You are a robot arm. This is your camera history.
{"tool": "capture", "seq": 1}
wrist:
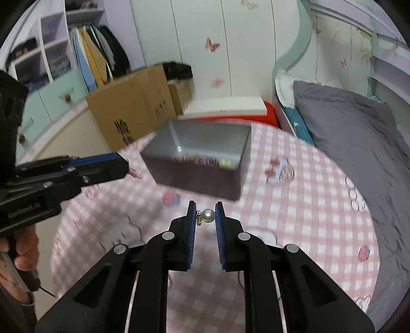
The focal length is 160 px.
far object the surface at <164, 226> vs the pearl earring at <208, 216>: the surface at <164, 226>
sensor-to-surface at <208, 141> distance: 27.1 cm
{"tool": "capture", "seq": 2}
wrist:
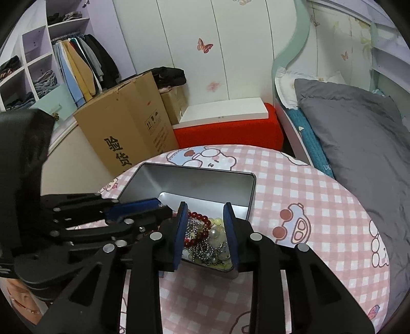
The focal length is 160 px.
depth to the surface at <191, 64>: 105.9 cm
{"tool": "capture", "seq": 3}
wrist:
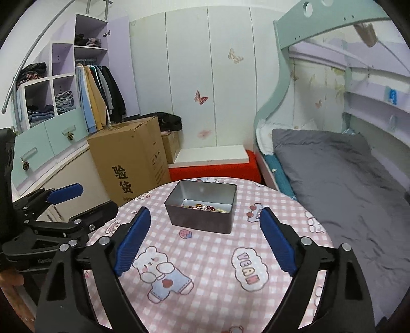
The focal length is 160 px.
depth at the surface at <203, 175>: 130.8 cm
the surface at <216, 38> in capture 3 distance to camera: 105.6 cm
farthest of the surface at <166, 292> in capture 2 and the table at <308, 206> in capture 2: the table at <308, 206> in capture 2
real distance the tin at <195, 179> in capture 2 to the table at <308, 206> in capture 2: 15.0 cm
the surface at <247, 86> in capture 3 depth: 126.1 cm
